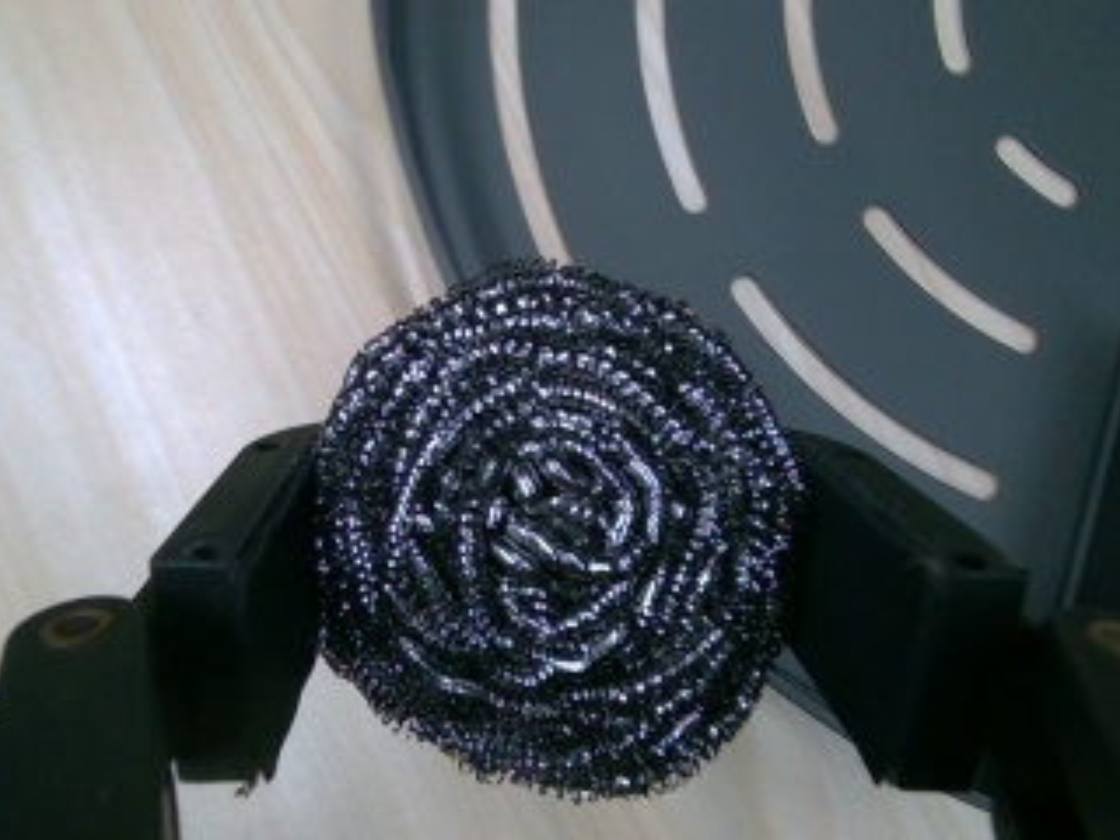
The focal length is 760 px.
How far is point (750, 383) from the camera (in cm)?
8.3
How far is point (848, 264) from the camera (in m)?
0.203
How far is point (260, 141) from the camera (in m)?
0.208
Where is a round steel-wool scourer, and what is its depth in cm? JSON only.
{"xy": [561, 477], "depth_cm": 7.9}
